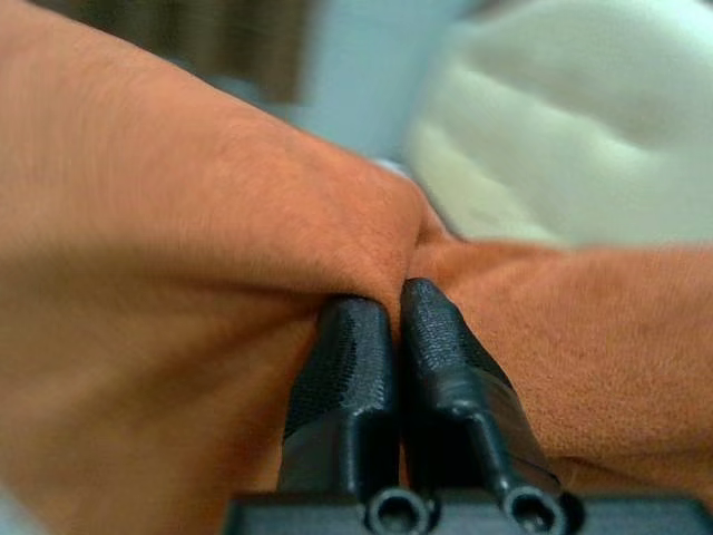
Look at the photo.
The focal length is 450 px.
Query: what depth is point (595, 336) at
1) 8.8 cm
2) 2.3 cm
3) 4.5 cm
4) 17.2 cm
Result: 1
Query: Range to point (411, 365)?
1) 7.0 cm
2) 3.3 cm
3) 14.5 cm
Result: 1
Query: How far is point (69, 354) located from point (595, 336)?
1) 12.0 cm
2) 7.9 cm
Result: 1
Query: Distance between point (572, 284) and point (411, 365) please
1) 4.6 cm
2) 7.5 cm
Result: 1
Query: Tell me the distance from the camera to point (349, 291).
1) 36.6 cm
2) 13.4 cm
3) 8.1 cm
4) 22.1 cm
Result: 3
Query: What is the distance between point (567, 337) and point (570, 473), measured point to point?
1) 0.5 cm
2) 2.6 cm
3) 5.7 cm
4) 1.2 cm
Result: 2
Query: From this vantage point, how far off is point (567, 337)?
1) 15.0 cm
2) 25.1 cm
3) 5.4 cm
4) 9.0 cm
Result: 4
Query: Going by depth from the camera, is point (69, 354) the nearer one relative to point (570, 473)?
1) Yes
2) No
Result: 2
